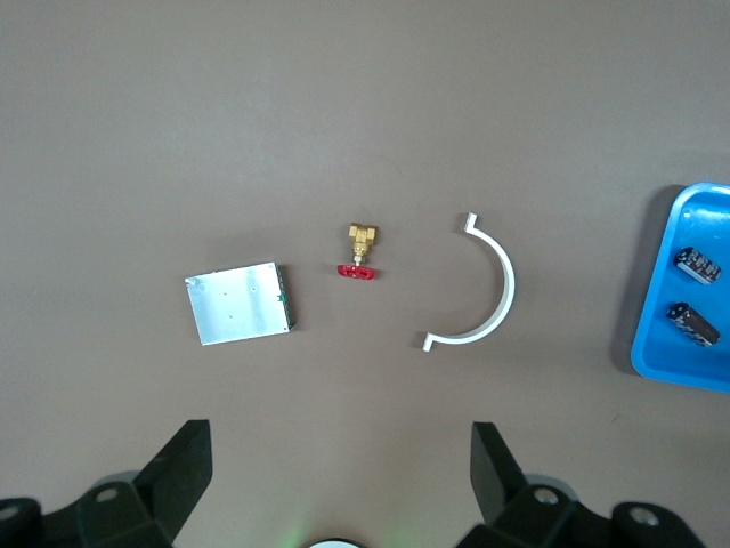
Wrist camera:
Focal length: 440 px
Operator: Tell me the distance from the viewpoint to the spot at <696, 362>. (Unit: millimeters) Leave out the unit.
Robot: 610
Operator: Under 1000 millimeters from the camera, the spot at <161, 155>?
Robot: Yep.
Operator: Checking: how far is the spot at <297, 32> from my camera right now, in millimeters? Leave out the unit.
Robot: 577
